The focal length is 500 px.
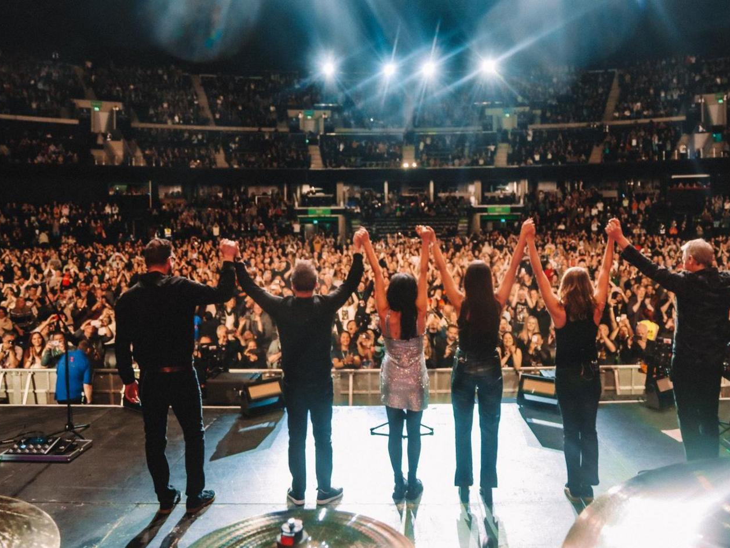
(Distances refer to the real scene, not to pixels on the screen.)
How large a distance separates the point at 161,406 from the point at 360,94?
27.4 meters

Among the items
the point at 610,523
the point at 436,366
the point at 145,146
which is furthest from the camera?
the point at 145,146

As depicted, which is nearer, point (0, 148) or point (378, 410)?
point (378, 410)

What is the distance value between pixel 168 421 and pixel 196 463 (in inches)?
71.5

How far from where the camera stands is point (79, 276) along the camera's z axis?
441 inches

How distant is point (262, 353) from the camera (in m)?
6.98

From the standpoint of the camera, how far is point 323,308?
2.98m

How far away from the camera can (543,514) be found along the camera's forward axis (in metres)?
2.84

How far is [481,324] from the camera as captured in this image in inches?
110

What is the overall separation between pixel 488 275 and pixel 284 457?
84.2 inches

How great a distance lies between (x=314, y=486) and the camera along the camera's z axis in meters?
3.38

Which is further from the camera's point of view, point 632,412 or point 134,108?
point 134,108

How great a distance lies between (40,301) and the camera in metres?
8.55

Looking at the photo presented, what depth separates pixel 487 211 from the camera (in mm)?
21605

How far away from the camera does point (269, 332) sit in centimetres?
715

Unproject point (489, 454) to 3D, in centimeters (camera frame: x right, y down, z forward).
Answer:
(74, 107, 292)

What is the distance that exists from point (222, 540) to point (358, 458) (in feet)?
8.82

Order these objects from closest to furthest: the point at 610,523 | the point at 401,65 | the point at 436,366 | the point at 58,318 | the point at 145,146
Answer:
the point at 610,523
the point at 58,318
the point at 436,366
the point at 145,146
the point at 401,65

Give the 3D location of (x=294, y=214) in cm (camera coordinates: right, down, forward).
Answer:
(-298, -257, 2201)

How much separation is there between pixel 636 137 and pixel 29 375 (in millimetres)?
21684

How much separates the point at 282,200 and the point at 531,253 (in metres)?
19.8

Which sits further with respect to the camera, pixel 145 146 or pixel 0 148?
pixel 145 146

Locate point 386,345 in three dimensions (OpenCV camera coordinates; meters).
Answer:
(0.14, 0.45, 3.14)
